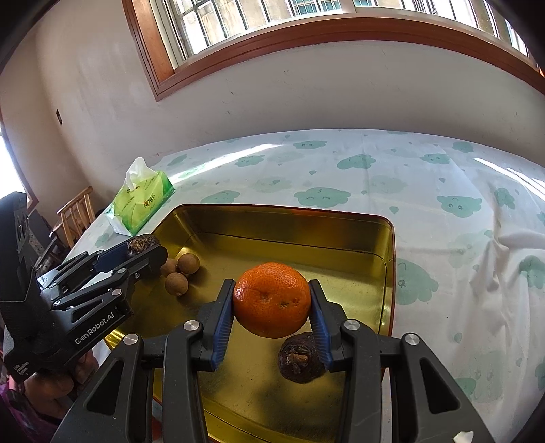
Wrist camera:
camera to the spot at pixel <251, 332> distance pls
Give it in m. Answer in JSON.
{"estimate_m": 0.100}
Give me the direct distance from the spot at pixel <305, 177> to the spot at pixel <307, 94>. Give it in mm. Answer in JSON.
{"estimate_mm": 343}
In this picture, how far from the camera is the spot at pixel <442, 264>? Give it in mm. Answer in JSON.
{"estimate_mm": 148}
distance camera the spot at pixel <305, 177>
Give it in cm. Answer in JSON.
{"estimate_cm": 30.6}
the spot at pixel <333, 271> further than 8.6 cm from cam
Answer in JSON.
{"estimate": true}
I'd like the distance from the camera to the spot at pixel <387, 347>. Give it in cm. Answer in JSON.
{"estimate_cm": 6.5}
